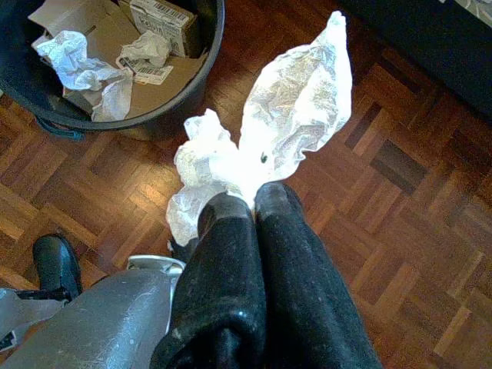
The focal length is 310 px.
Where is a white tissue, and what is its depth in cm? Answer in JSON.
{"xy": [151, 46], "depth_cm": 51.0}
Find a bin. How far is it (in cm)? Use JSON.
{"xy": [28, 81], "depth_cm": 42.9}
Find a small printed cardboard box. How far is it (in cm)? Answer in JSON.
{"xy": [101, 21], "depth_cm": 48.9}
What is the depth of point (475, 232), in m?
0.727
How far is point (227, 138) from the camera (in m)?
0.109
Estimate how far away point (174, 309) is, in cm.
5.8
